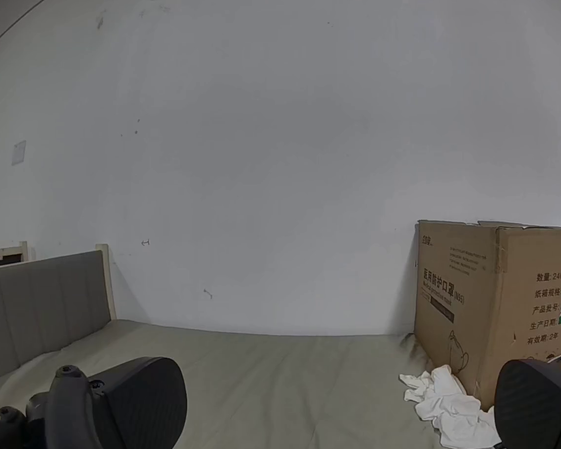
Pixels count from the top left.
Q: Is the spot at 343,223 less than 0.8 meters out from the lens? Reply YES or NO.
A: NO.
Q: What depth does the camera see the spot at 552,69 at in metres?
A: From the viewpoint of this photo, the spot at 552,69 is 0.90 meters away.
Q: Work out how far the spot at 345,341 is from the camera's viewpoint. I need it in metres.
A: The camera sees the spot at 345,341 at a depth of 1.05 meters.
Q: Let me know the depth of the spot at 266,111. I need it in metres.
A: Relative to the camera, the spot at 266,111 sits at a depth of 1.18 meters.
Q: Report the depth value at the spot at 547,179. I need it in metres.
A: The spot at 547,179 has a depth from the camera of 0.95 meters.
